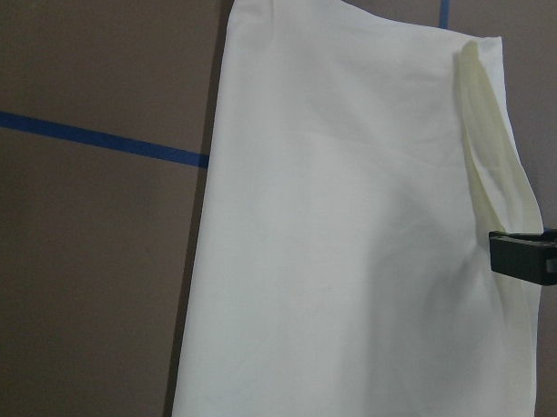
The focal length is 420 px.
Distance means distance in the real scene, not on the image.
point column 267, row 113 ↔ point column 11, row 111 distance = 0.174 m.
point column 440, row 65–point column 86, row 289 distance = 0.351 m.
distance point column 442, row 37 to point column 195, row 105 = 0.244 m.
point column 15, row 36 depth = 0.280 m.
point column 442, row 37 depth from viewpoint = 0.394 m.
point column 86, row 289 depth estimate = 0.280 m.
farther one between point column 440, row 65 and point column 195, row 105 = Point column 440, row 65.
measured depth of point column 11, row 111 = 0.275 m.
